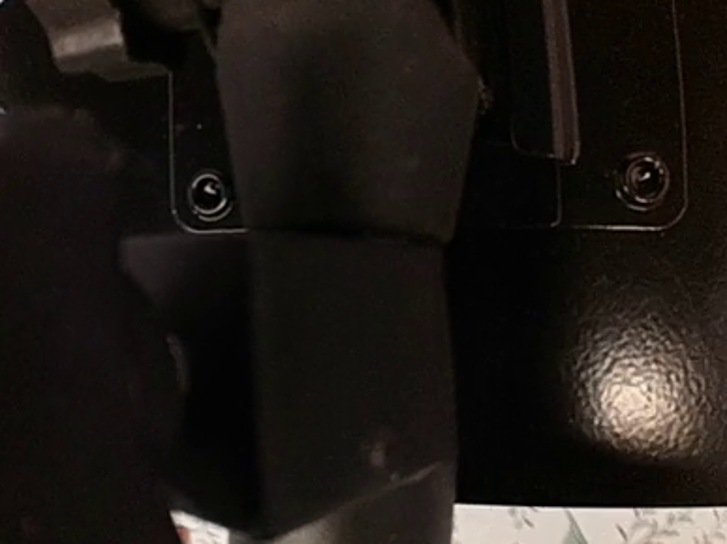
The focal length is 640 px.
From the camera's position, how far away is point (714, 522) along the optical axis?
0.671 ft

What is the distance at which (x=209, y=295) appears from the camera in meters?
0.044

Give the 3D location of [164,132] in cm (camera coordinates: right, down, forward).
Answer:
(-3.1, -2.3, 9.7)

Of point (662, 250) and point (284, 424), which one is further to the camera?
point (662, 250)

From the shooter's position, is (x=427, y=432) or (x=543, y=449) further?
(x=543, y=449)

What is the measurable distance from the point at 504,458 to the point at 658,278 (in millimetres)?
34

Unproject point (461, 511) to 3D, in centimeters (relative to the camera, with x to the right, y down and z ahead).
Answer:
(3.8, 8.9, 22.8)

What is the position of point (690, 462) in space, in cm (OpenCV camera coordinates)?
(4.9, 2.7, 8.3)

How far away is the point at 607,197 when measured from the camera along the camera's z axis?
0.271 feet

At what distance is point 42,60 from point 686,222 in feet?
0.356

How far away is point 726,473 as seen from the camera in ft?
0.267

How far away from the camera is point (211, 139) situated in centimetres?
9.5

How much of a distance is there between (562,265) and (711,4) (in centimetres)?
4.3

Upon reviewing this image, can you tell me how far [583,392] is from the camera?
0.284 feet

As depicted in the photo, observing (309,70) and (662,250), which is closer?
(309,70)

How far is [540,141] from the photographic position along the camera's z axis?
8.2 cm

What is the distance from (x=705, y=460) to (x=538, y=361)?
0.030 metres

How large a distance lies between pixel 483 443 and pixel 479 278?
2.4cm

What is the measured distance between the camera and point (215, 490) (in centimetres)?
4.3

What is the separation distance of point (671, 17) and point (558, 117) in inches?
0.87

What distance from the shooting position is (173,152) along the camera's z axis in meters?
0.097
